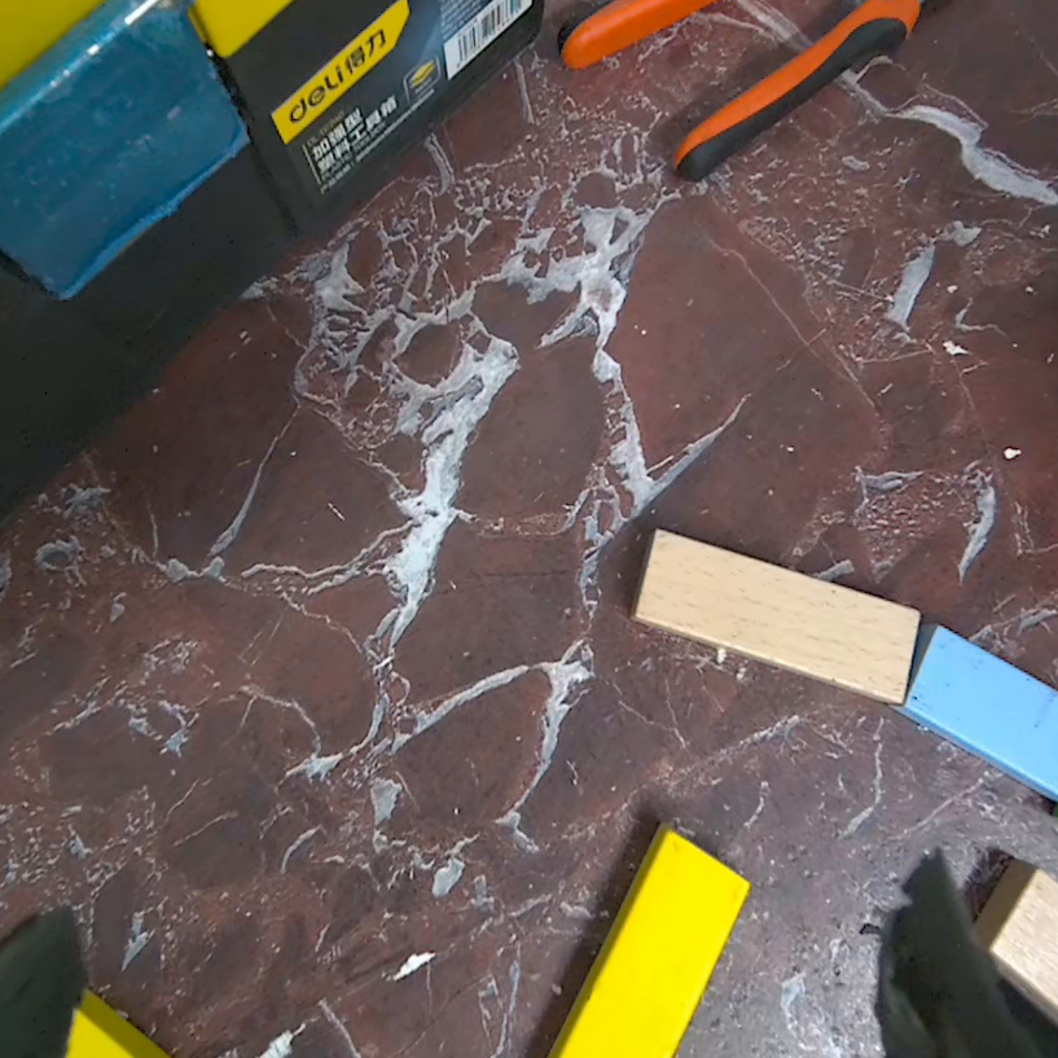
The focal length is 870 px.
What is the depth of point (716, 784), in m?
0.294
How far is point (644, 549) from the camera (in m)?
0.310
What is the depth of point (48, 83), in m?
0.179
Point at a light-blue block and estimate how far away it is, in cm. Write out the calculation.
Pixel: (980, 702)
Endpoints: (985, 759), (1031, 676)
Size in the image = √((1031 - 985)² + (759 - 676)²) = 95 px
Physical size ≈ 3.0 cm
Distance = focal length × physical size / size in the image = 870 × 3.0 / 95 = 27.5 cm
